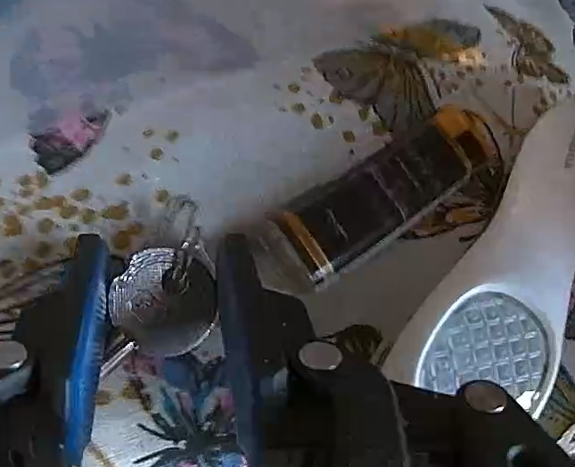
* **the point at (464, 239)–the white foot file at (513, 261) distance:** 3.6 cm
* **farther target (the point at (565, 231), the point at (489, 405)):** The point at (565, 231)
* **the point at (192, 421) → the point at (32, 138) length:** 8.9 cm
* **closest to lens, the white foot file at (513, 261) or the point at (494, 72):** The white foot file at (513, 261)
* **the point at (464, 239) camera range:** 15.8 cm
